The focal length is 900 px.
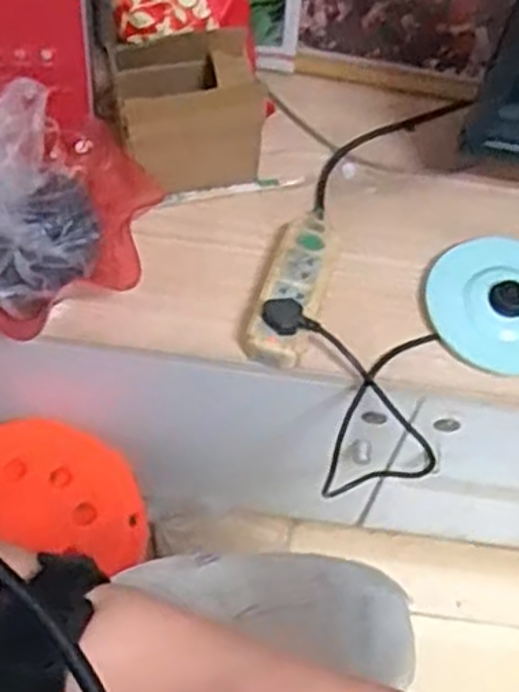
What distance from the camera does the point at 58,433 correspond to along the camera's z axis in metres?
0.988

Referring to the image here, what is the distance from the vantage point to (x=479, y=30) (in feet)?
3.023

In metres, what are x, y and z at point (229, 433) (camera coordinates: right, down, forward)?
(-0.033, 0.100, 1.018)

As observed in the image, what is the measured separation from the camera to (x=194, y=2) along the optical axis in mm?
848

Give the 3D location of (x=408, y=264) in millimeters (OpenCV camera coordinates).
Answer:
(147, -79, 877)

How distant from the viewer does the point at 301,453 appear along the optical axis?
3.278 ft

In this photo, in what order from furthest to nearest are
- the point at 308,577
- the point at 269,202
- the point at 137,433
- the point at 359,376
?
1. the point at 137,433
2. the point at 269,202
3. the point at 359,376
4. the point at 308,577

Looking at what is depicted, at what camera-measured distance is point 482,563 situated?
4.132ft

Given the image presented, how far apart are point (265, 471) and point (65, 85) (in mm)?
491

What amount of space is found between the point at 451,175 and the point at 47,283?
0.428 meters

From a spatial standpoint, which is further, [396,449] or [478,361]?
[396,449]

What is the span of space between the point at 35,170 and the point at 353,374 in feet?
1.091

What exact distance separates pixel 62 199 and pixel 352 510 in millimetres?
540

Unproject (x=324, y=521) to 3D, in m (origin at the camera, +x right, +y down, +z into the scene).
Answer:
(0.086, 0.230, 1.162)

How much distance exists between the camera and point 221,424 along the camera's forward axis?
100.6 centimetres

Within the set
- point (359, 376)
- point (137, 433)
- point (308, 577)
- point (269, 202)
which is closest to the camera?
point (308, 577)

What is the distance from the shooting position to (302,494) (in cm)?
110.0

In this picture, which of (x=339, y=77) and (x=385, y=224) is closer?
(x=385, y=224)

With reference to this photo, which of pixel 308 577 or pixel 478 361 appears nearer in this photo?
pixel 308 577

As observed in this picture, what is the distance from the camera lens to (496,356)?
0.829 m

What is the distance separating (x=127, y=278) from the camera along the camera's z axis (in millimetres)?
762

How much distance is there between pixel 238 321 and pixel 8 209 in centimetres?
22.2

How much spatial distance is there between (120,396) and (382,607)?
1.511 ft
